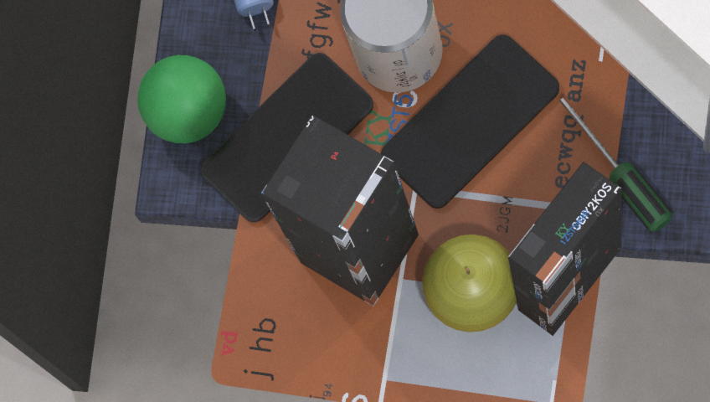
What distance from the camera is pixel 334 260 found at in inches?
66.52

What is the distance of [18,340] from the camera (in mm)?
2407

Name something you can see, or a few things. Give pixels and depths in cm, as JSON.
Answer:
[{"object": "ball", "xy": [182, 99], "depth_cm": 178.3}, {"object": "box", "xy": [567, 248], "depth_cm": 159.9}]

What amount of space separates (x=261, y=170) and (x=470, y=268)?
21.5 centimetres

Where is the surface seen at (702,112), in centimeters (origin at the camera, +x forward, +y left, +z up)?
(179.6, -28.4, 7.2)

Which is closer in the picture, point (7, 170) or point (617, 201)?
point (617, 201)

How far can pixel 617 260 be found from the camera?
2671mm

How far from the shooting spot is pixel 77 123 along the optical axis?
2568 mm

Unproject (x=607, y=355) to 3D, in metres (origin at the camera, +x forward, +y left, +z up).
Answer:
(2.642, -0.304, -0.186)

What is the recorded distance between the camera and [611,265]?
2.671 metres

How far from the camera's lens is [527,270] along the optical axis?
1.599 meters

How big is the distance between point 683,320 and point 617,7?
88.7 cm

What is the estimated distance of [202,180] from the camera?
183.7cm

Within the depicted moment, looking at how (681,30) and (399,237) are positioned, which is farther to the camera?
(399,237)

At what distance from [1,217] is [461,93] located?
668mm

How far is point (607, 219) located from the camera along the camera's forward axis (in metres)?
1.637

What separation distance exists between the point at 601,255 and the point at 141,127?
46.21 inches

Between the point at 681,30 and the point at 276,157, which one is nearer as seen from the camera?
the point at 681,30
